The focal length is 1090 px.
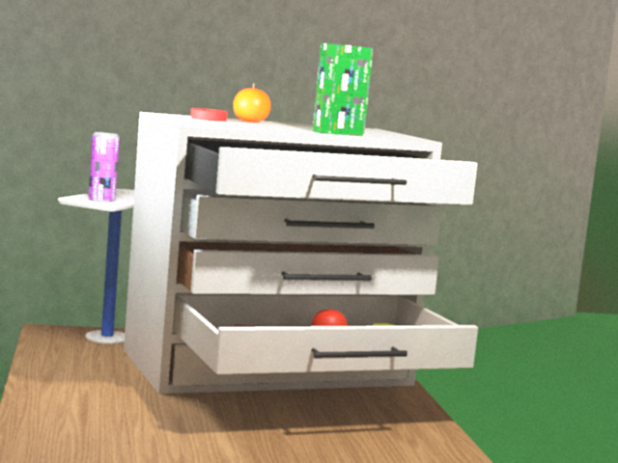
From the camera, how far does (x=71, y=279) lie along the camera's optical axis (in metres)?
4.73

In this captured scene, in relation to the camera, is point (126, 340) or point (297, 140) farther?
point (126, 340)

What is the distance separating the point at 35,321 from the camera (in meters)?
4.65

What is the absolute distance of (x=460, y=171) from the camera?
1.92m

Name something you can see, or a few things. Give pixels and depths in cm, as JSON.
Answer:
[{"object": "can", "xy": [103, 167], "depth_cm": 214.3}]

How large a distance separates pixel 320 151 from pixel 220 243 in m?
0.27

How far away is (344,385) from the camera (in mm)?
2112

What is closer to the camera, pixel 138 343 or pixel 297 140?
pixel 297 140

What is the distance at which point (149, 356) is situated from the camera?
2039 mm

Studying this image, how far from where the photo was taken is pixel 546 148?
6.69m

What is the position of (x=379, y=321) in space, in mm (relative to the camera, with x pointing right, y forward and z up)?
(139, 2166, -179)

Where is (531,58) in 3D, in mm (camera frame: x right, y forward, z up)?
(1312, 6447, 1022)

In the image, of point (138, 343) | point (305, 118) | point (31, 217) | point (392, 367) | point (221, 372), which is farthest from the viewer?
point (305, 118)

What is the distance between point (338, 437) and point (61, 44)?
308.1 centimetres

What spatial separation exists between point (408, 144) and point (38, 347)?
840mm

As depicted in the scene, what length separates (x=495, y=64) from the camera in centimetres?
625.2

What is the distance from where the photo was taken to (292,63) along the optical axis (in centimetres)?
529.4

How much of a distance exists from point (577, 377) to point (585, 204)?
1694 mm
